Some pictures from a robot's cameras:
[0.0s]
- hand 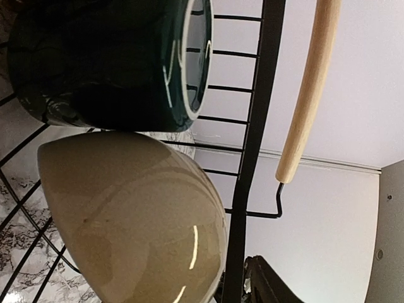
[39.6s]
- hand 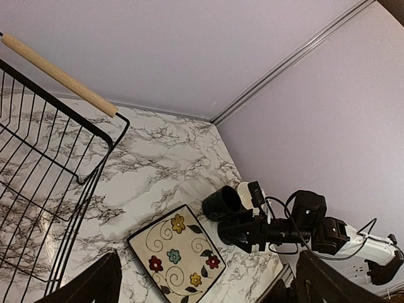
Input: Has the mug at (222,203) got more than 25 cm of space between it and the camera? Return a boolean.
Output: true
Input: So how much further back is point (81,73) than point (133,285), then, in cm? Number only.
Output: 9.6
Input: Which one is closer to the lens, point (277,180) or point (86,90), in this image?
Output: point (86,90)
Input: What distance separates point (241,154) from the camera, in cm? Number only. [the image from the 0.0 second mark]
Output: 18.1
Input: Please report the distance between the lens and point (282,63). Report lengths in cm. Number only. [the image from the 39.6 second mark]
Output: 78.2
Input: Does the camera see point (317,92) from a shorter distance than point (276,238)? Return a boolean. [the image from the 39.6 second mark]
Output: false
